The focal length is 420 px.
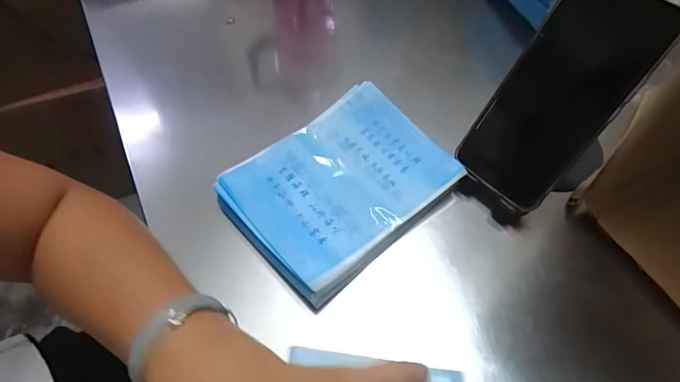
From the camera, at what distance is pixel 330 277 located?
0.949 feet

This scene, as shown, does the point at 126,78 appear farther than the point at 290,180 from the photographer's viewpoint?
Yes

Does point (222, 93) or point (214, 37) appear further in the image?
point (222, 93)

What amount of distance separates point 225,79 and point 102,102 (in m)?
0.380

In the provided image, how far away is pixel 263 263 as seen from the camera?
128.0 cm

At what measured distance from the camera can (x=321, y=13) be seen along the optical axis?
21.54 inches

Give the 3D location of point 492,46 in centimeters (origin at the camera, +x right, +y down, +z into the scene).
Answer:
(22.7, -21.6, 62.0)

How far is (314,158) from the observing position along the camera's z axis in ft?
1.161

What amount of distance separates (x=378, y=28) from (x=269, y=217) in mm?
426

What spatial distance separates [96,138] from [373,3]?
0.874m

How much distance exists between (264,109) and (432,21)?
1.301 ft

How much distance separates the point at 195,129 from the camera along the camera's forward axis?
1.043 m

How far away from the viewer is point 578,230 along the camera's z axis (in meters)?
0.332

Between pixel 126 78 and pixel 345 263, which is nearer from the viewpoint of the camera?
pixel 345 263

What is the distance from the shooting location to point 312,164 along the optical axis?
0.351 meters

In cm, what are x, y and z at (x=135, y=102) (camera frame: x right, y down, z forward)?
(-50.5, -21.8, 103.1)

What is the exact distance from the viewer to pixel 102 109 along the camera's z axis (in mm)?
1047

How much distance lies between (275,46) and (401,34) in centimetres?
20.5

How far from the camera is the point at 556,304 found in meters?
0.300

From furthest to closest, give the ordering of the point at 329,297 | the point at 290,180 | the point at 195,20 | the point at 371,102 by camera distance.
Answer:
1. the point at 195,20
2. the point at 371,102
3. the point at 290,180
4. the point at 329,297

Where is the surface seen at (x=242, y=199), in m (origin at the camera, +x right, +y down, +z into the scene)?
(-0.077, 0.007, 0.330)

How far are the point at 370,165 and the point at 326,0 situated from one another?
0.957 ft

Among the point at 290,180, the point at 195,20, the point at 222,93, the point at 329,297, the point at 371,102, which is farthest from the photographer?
the point at 222,93
